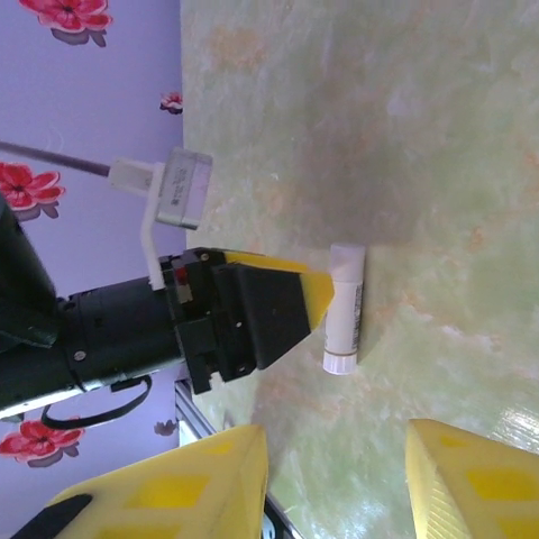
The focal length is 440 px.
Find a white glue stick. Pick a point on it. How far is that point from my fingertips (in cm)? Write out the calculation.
Where the fingertips would meet: pixel (335, 441), depth: about 9.3 cm
White glue stick: pixel (345, 255), depth: about 32.4 cm
Forward = object depth - fingertip depth = 32.4 - 9.3 = 23.1 cm
Right of the fingertips: about 1.1 cm
Down from the fingertips: about -4.7 cm
Total distance = sqrt(forward^2 + right^2 + down^2) = sqrt(23.1^2 + 1.1^2 + (-4.7)^2) = 23.6 cm
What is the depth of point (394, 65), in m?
0.284
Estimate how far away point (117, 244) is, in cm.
72.9
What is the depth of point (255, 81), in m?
0.454
